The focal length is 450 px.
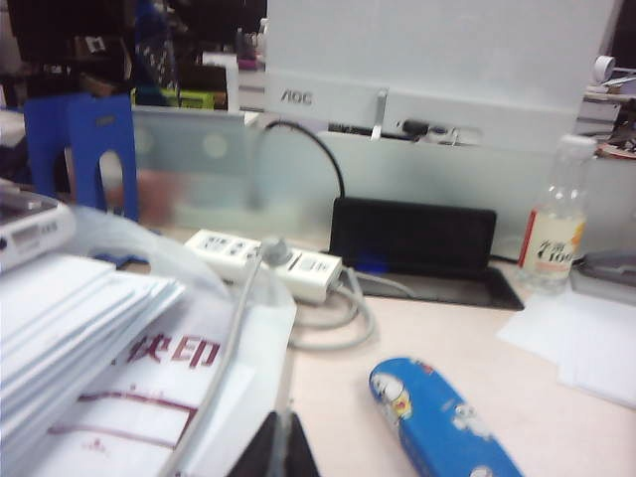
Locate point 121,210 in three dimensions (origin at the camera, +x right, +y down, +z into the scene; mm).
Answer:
(-291, -42, 643)

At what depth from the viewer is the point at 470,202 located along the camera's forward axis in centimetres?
66.0

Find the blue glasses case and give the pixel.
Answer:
(442,428)

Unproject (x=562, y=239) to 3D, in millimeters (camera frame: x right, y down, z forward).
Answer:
(296, 0, 569)

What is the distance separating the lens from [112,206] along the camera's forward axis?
65.0 cm

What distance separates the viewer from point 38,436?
292mm

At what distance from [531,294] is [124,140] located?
57.3cm

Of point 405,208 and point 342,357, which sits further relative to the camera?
point 405,208

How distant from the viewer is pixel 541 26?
0.689 m

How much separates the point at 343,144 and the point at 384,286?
0.678ft

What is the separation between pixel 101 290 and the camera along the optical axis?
37.7cm

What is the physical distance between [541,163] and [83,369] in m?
0.595

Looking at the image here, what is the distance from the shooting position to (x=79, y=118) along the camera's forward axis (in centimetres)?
50.6

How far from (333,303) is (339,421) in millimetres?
177

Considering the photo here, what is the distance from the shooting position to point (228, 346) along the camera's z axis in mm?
395

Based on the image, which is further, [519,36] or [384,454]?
[519,36]

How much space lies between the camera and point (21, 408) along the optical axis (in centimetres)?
28.3

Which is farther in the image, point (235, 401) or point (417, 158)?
point (417, 158)
